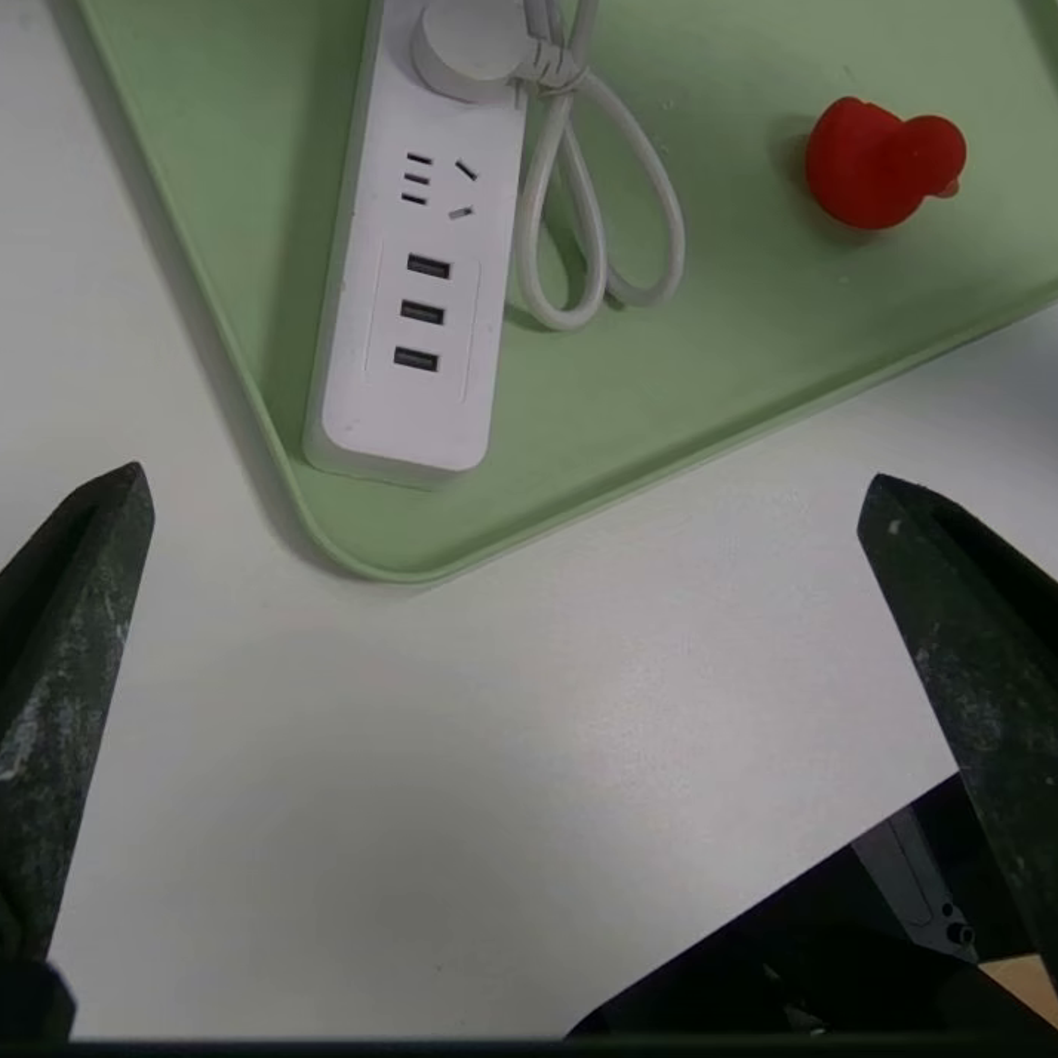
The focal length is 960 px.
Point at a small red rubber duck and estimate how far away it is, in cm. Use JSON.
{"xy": [882, 159], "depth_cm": 33.3}
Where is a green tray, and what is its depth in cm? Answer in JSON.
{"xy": [817, 307], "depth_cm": 34.7}
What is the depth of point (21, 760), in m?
0.081
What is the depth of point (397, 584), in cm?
28.0
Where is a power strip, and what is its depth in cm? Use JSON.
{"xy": [434, 151], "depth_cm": 27.6}
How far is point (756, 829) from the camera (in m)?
0.316
